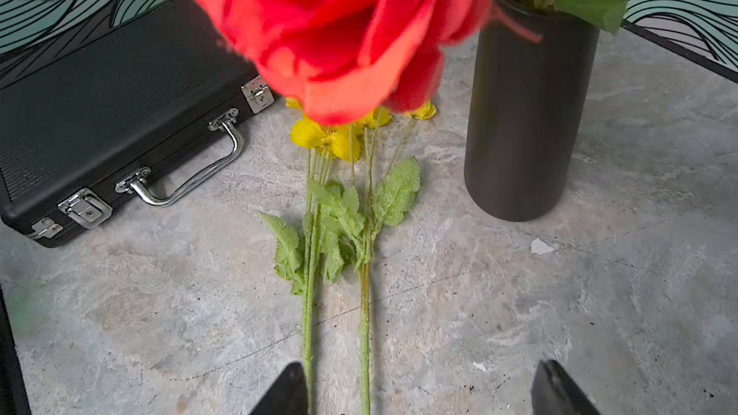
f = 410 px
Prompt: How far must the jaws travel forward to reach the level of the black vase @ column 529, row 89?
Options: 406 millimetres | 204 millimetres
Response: 204 millimetres

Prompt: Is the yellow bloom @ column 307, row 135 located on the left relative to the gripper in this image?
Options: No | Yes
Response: Yes

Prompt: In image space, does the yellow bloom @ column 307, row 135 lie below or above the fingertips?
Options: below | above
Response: above

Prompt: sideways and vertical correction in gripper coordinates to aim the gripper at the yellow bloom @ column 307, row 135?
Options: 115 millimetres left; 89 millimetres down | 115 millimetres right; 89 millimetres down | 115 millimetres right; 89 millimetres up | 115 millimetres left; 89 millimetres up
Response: 115 millimetres left; 89 millimetres down

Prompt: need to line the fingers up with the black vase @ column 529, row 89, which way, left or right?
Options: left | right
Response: right

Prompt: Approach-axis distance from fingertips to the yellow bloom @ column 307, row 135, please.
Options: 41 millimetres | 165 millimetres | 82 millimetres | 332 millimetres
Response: 332 millimetres

